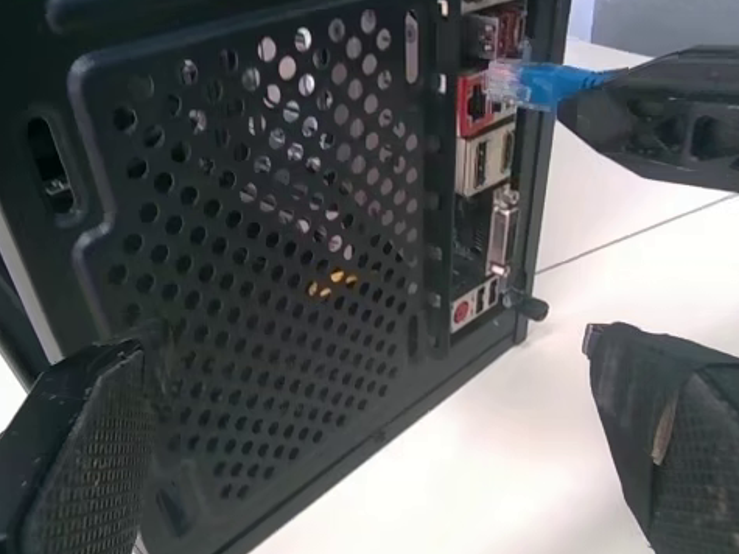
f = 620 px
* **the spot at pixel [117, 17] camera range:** 4 in
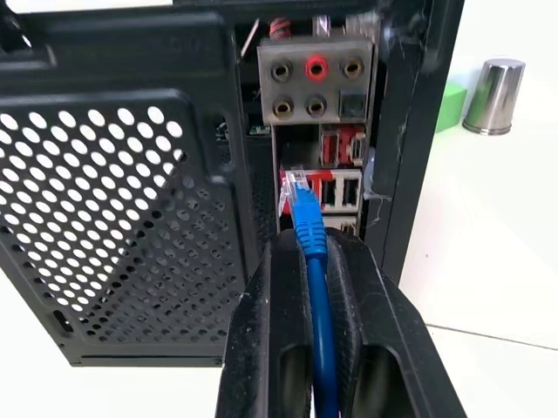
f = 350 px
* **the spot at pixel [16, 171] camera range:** 5 in
